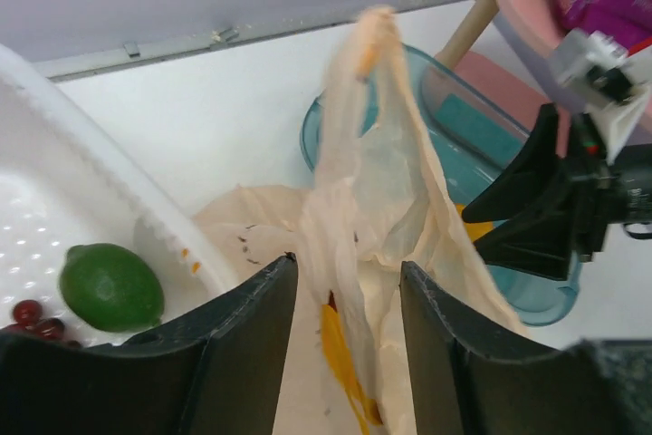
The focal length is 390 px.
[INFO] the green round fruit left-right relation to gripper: Left.
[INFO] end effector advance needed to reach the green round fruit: 7 cm.
